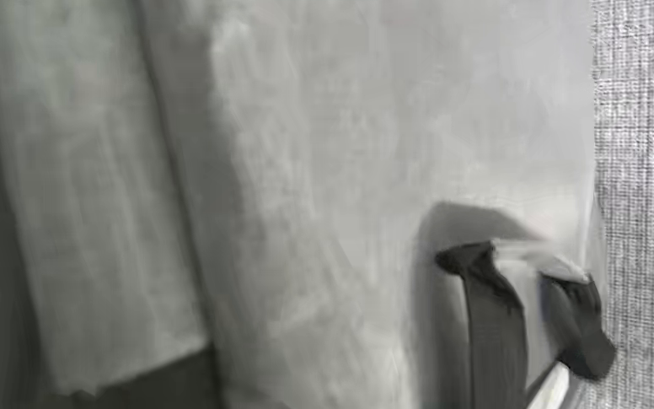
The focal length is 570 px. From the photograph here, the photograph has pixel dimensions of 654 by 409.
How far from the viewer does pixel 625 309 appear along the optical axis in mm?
592

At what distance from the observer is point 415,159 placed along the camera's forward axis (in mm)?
151

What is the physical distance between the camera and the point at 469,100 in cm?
18.3

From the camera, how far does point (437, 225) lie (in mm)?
166

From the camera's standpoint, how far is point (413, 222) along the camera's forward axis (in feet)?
0.50

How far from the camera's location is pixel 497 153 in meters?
0.21

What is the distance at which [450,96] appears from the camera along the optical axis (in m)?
0.17

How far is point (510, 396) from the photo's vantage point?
176mm
